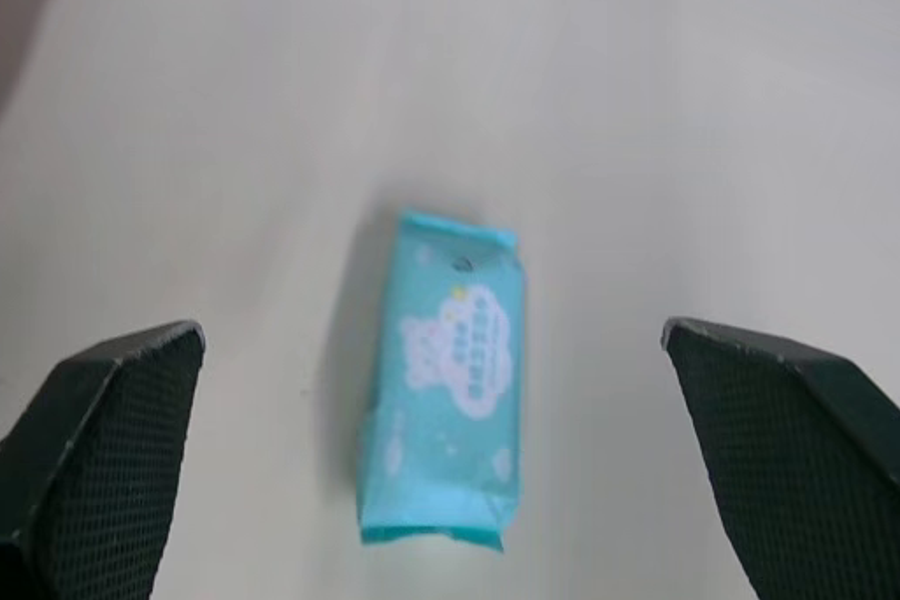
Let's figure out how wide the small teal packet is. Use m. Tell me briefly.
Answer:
0.044 m
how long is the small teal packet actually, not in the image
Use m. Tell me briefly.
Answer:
About 0.103 m.
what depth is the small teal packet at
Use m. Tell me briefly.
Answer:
Around 0.198 m.
